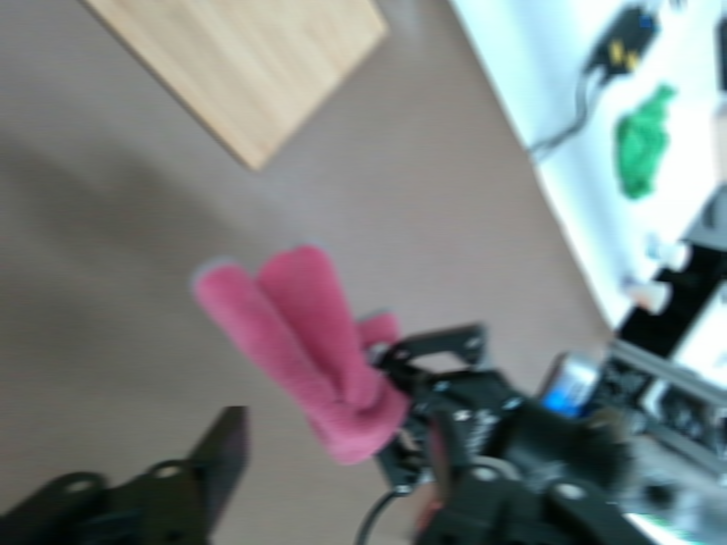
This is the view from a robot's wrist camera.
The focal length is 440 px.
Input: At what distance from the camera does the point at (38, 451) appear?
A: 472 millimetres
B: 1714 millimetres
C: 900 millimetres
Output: A: 472 millimetres
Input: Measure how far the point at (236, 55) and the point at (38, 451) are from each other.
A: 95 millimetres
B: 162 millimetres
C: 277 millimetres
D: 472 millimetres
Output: D: 472 millimetres
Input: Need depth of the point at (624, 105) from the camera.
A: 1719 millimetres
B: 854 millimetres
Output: B: 854 millimetres
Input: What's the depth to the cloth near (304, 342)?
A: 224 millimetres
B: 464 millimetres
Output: A: 224 millimetres
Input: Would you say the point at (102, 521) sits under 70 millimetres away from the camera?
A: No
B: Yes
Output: A: No
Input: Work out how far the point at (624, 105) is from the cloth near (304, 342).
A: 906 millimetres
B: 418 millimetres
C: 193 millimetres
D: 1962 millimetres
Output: A: 906 millimetres
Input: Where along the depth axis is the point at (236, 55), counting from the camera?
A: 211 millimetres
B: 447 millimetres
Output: B: 447 millimetres
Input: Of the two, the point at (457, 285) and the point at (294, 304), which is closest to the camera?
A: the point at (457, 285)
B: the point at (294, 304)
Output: B: the point at (294, 304)
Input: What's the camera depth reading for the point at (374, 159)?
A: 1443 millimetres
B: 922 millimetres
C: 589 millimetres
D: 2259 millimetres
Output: C: 589 millimetres
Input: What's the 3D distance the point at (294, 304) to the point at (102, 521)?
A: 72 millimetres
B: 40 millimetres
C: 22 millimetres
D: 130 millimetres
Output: D: 130 millimetres
